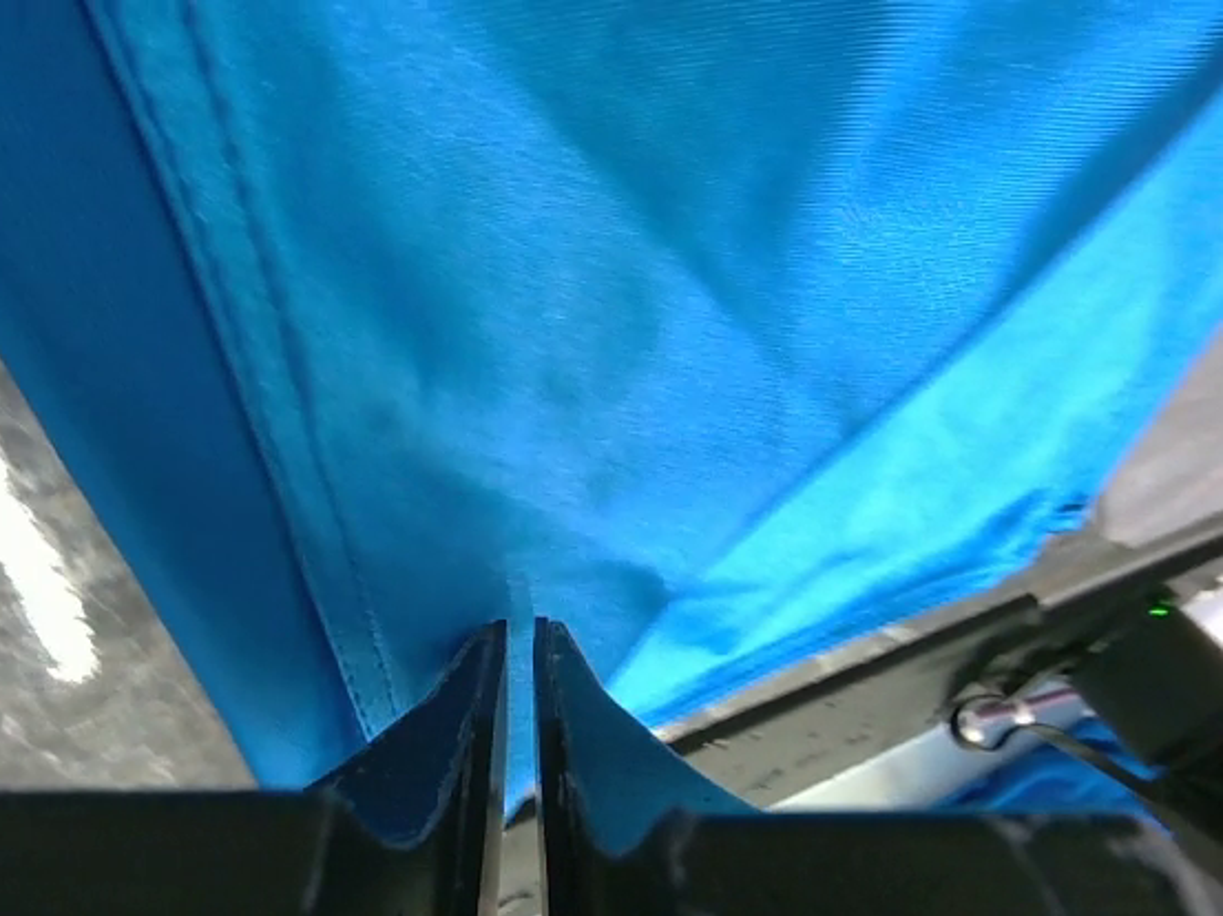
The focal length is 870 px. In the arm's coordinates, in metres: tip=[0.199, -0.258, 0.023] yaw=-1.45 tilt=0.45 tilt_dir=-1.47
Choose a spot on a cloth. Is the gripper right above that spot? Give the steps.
Cloth: pixel (708, 332)
Spot straight below the gripper: (491, 594)
Offset right in the image ≈ 0.039 m
Offset up in the image ≈ 0.044 m
Image right, in the arm's axes = (cos(yaw), sin(yaw)) = (cos(-1.45), sin(-1.45)) = (0.121, -0.993)
Image up, in the arm's axes = (-sin(yaw), cos(yaw)) = (0.993, 0.121)
Move = offset right * image right + offset up * image up = 0.039 * (0.121, -0.993) + 0.044 * (0.993, 0.121) = (0.048, -0.033) m
Goal = tip + move = (0.199, -0.258) + (0.048, -0.033) = (0.247, -0.291) m
Distance to move = sqrt(0.048^2 + (-0.033)^2) = 0.058 m
Lined up (within 0.02 m)? 0.058 >= 0.02, so no
